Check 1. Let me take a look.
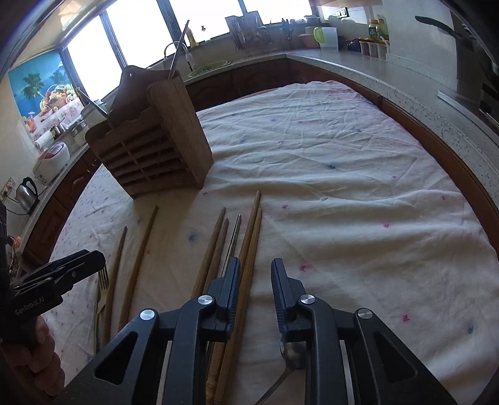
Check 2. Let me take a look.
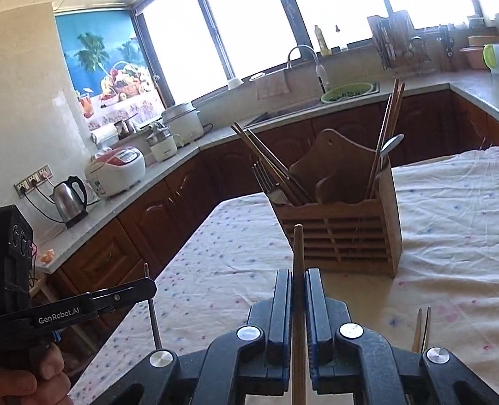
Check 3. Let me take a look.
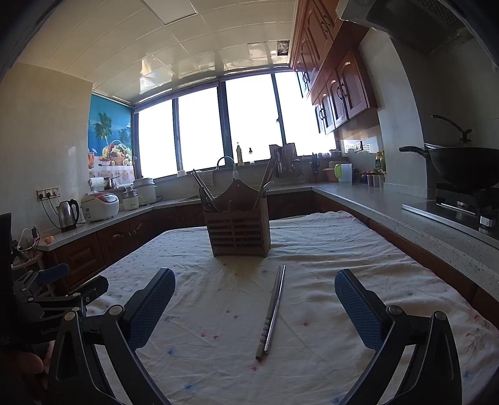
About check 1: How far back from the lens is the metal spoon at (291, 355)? 9.6 centimeters.
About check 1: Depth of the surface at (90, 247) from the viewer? 22.4 centimeters.
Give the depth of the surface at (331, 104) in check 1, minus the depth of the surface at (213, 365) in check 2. 23.6 centimeters.
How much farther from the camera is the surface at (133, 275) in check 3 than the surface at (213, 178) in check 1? 14.7 centimeters.
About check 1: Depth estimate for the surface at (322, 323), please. 6.3 centimeters.
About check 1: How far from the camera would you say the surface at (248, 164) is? 23.4 centimeters.
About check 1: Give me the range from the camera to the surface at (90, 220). 27.7 centimeters.
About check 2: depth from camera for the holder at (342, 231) 33.0 centimeters.
